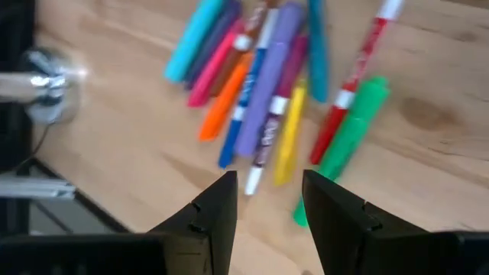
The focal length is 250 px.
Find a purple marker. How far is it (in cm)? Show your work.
Pixel: (291, 15)
Endpoints: (259, 76), (277, 82)
Size in pixels = √((277 - 259)² + (82 - 76)²) = 19 px
True size ≈ 1.4 cm
Distance = focal length × true size / size in pixels = 250 × 1.4 / 19 = 18.4 cm
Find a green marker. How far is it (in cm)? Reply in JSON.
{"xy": [372, 95], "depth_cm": 15.9}
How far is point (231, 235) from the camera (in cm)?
9.0
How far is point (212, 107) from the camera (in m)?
0.218
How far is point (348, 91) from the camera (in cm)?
16.8
